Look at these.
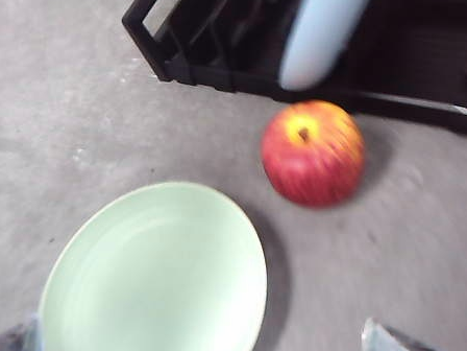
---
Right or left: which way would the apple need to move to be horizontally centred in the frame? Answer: left
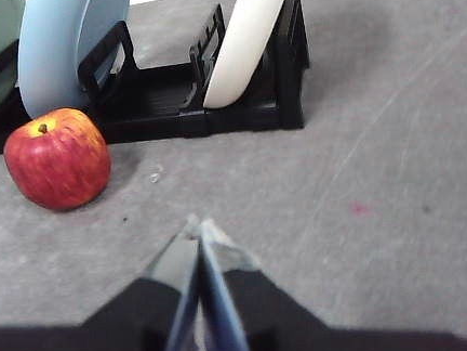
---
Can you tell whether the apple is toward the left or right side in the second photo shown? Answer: left
